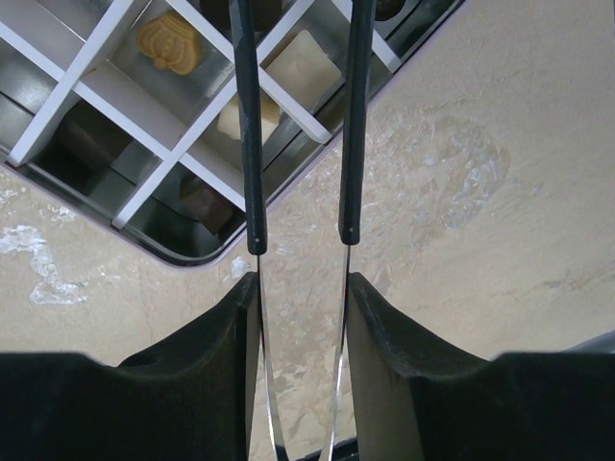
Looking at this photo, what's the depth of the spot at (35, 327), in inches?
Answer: 10.5 in.
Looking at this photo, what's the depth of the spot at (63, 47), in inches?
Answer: 6.1 in.
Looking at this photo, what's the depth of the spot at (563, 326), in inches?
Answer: 12.9 in.
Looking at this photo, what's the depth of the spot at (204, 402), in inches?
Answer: 2.4 in.
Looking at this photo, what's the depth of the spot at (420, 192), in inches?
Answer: 10.0 in.
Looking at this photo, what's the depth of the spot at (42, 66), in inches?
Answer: 6.0 in.
